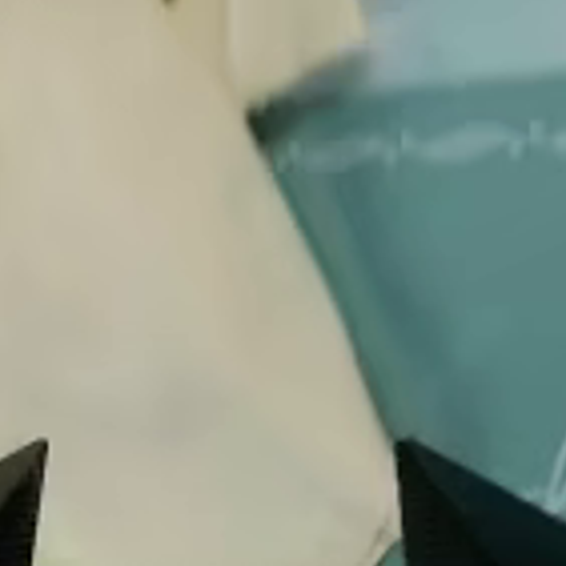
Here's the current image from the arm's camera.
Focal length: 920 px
In camera coordinates, the spot at pixel (331, 278) has a depth of 0.296 m.
Relative to the camera, the spot at pixel (26, 234) sits at a depth of 0.336 m.
The photo places the spot at pixel (511, 287) at a depth of 0.272 m.
The spot at pixel (122, 102) is at a depth of 0.308 m.
From the lens, the spot at pixel (531, 166) is about 0.260 m away.
The estimated depth of the spot at pixel (46, 226) from the camera is 0.331 m.
